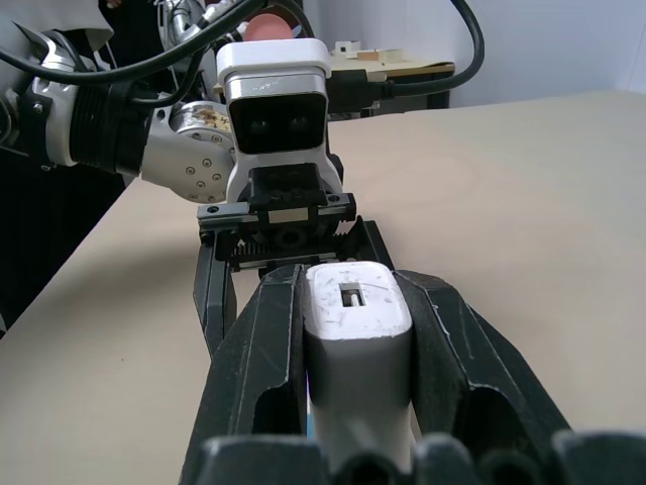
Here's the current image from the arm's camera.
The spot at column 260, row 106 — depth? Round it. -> 16 centimetres
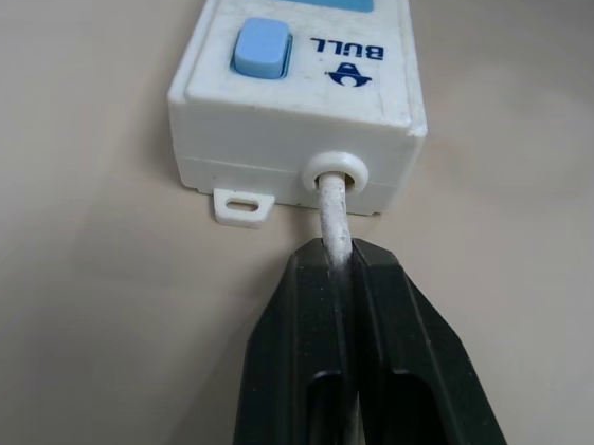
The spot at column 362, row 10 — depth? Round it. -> 12 centimetres
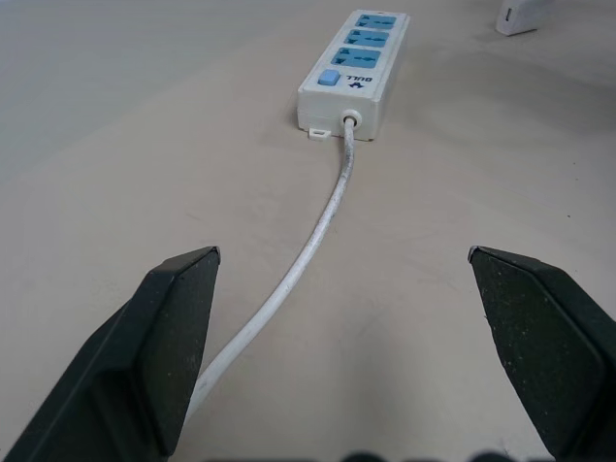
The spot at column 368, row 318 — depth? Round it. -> 17 centimetres
